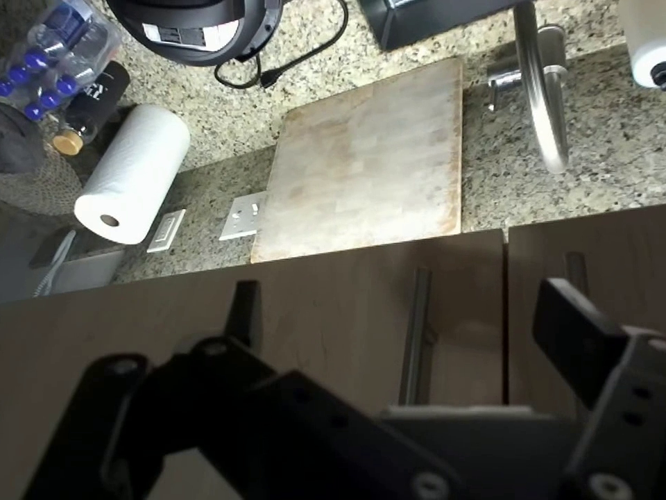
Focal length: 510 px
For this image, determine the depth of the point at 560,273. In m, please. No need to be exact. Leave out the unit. 0.34
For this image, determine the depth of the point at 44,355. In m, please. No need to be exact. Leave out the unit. 0.56
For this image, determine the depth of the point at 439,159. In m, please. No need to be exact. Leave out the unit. 0.82
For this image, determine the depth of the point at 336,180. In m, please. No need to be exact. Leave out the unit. 0.91
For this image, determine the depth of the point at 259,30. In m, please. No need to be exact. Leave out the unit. 0.72
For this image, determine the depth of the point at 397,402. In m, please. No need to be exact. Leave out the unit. 0.33
